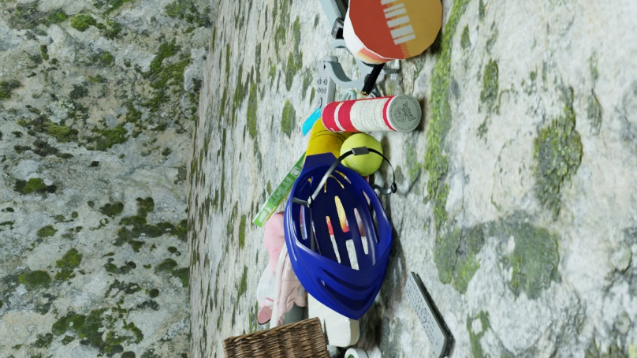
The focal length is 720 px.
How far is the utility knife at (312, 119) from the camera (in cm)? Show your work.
Edges: (321, 107), (301, 133)
Real size parallel to the image plane ≈ 6.3 cm
Apparent size = √((321 - 301)² + (133 - 107)²) = 33 px
Distance = focal length × real size / apparent size = 720 × 6.3 / 33 = 137.5 cm
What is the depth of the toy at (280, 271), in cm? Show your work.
Edges: (279, 211), (282, 324)
Real size parallel to the image plane ≈ 21.9 cm
Apparent size = √((282 - 279)² + (324 - 211)²) = 113 px
Distance = focal length × real size / apparent size = 720 × 21.9 / 113 = 139.5 cm
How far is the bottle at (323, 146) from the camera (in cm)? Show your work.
Edges: (323, 124), (304, 168)
Real size parallel to the image plane ≈ 7.9 cm
Apparent size = √((323 - 304)² + (168 - 124)²) = 48 px
Distance = focal length × real size / apparent size = 720 × 7.9 / 48 = 118.5 cm
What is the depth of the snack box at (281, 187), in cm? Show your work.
Edges: (305, 156), (253, 224)
Real size parallel to the image plane ≈ 16.9 cm
Apparent size = √((305 - 253)² + (224 - 156)²) = 86 px
Distance = focal length × real size / apparent size = 720 × 16.9 / 86 = 141.5 cm
